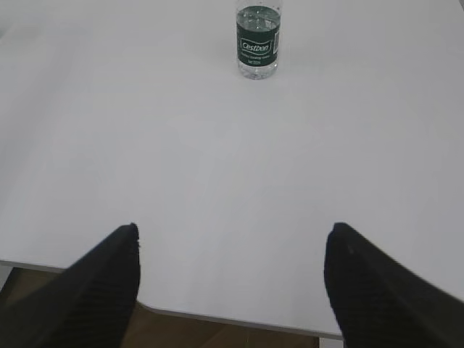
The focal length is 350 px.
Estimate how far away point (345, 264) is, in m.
0.101
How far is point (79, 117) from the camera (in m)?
0.474
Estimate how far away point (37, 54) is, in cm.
55.4
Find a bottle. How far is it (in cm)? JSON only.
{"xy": [257, 39], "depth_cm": 45.8}
